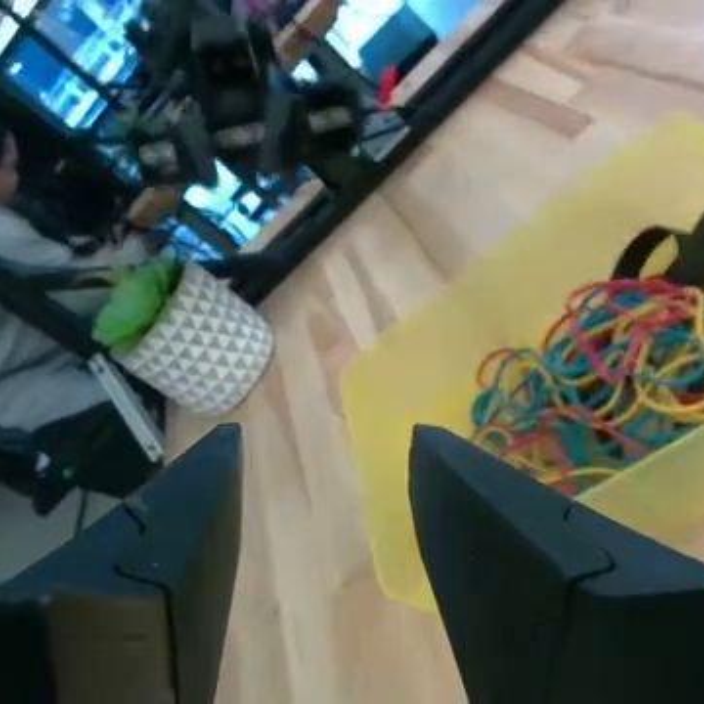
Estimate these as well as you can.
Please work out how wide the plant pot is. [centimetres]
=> 12.3
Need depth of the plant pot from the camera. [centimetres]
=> 63.4
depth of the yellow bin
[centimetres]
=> 35.8
